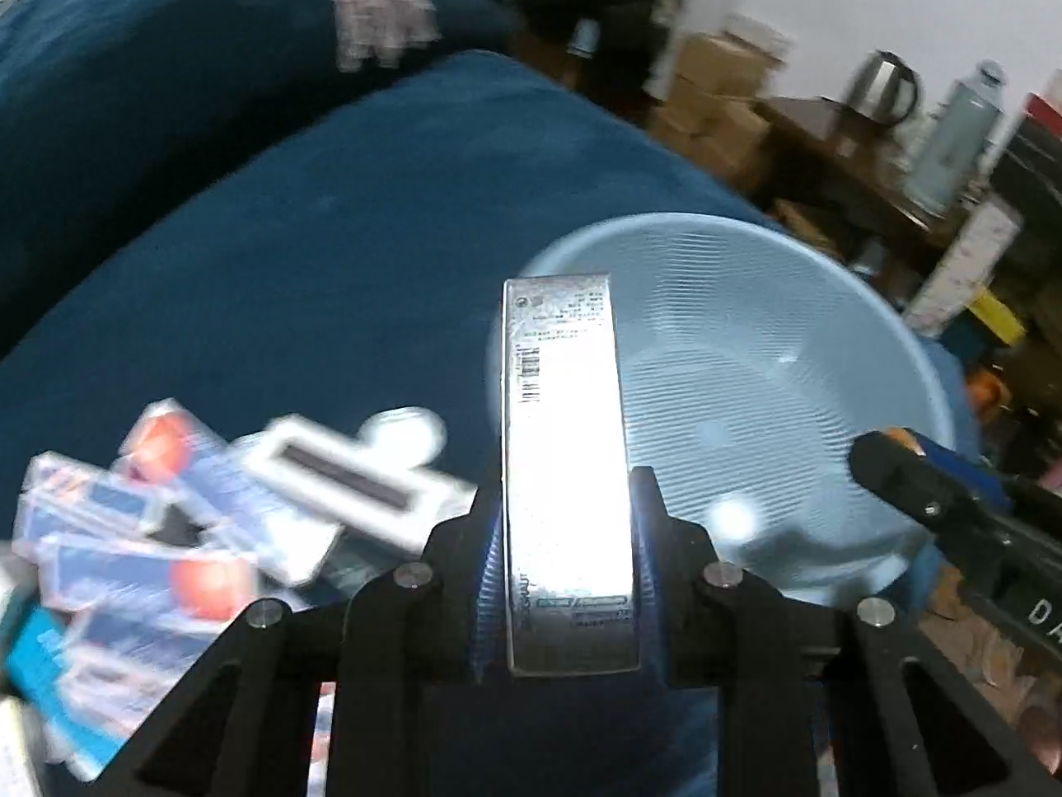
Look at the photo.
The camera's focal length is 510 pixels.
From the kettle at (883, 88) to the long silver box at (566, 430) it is 57 inches.
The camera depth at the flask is 29 inches.
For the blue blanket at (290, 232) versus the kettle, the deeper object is the kettle.
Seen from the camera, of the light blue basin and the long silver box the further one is the light blue basin.
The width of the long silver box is 1 inch.
